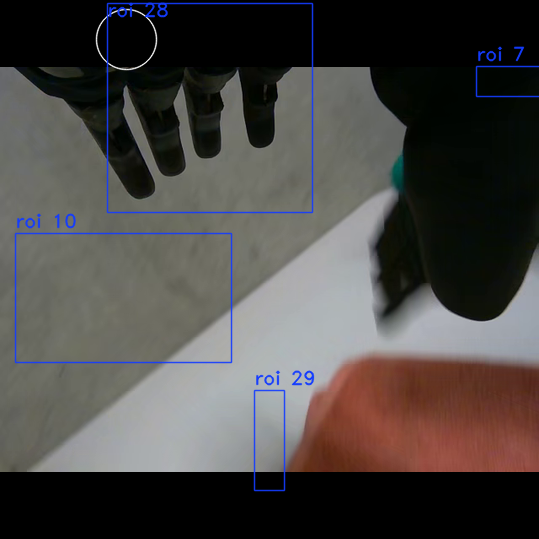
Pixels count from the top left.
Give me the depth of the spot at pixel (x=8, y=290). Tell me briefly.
It's roughly 0.502 m from the lens.
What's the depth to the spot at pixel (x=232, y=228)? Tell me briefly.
The spot at pixel (x=232, y=228) sits about 0.707 m away.
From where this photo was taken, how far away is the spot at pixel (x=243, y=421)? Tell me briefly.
It's roughly 0.368 m from the lens.
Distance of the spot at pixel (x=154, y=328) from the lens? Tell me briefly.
It's 0.623 m away.
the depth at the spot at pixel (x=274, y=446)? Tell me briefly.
Roughly 0.318 m from the viewpoint.
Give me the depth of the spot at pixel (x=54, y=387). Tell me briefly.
Around 0.538 m.
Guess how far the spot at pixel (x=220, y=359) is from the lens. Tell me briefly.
0.526 m from the camera.
